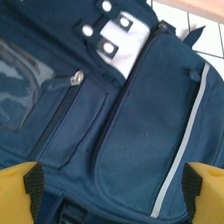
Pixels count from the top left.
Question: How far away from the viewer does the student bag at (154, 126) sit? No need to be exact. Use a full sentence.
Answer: As far as I can tell, the student bag at (154, 126) is 11 in from the camera.

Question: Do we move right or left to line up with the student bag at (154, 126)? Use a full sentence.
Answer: Measured against the claw, the student bag at (154, 126) lies right.

